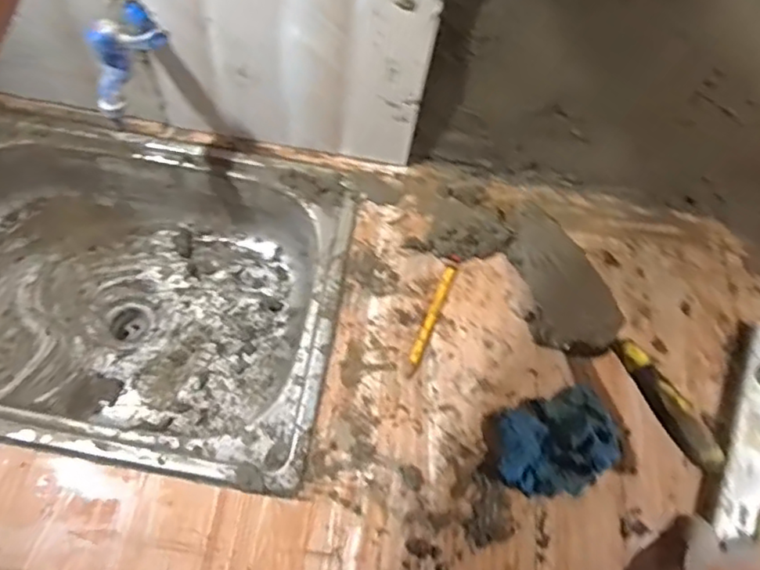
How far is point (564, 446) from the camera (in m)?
0.568
